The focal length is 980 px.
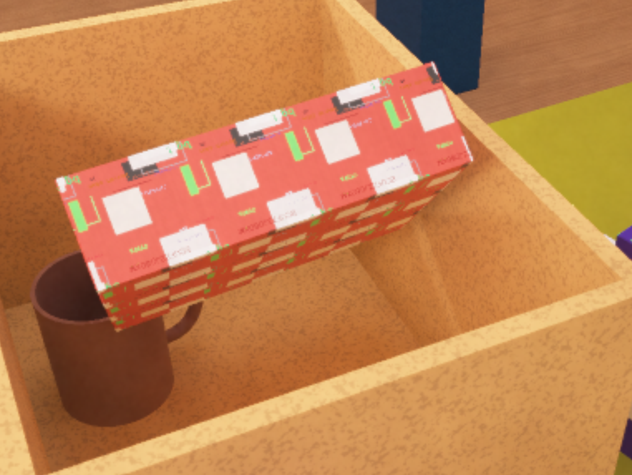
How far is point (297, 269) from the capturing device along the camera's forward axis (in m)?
0.818

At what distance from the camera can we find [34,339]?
30.07 inches

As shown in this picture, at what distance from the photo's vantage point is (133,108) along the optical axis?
0.737 m

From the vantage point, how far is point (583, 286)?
49.6 cm

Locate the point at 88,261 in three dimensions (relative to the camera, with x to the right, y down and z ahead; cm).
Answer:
(-10.6, 1.2, 47.4)

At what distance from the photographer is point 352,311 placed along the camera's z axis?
2.539 feet

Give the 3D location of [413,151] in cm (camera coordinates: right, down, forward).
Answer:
(5.1, -4.4, 50.9)

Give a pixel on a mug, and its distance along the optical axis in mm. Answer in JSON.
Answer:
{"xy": [100, 354], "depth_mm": 648}

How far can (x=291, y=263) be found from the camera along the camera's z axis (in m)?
0.633

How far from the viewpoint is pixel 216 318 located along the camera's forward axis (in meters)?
0.774

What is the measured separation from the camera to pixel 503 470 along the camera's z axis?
0.490 m
